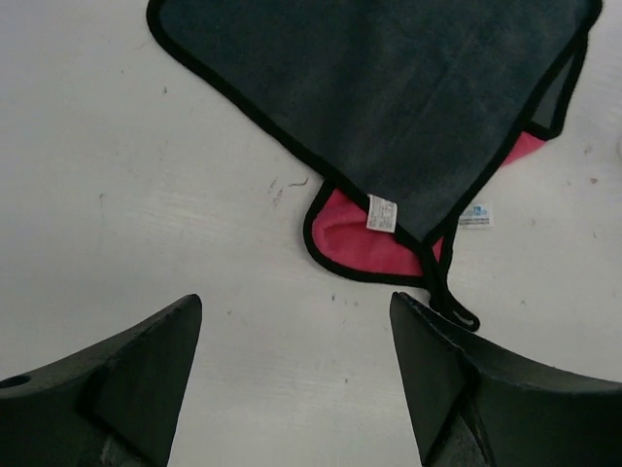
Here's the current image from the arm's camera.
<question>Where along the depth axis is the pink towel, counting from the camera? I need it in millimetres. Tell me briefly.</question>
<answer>Depth: 284 mm.</answer>
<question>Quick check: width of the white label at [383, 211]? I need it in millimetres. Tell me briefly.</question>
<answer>21 mm or so.</answer>
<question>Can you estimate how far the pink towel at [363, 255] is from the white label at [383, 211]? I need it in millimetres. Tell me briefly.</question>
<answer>It comes to 36 mm.</answer>
